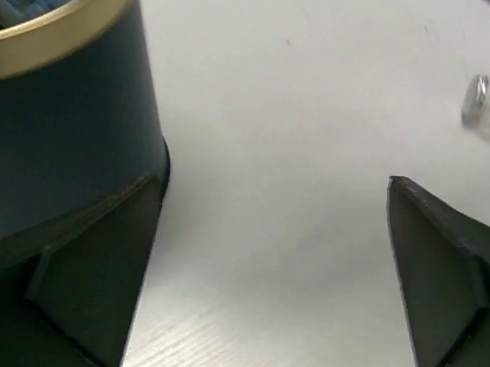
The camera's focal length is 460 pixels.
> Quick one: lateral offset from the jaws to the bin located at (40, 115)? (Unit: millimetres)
153 mm to the left
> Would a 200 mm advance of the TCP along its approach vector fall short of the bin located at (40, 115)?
no
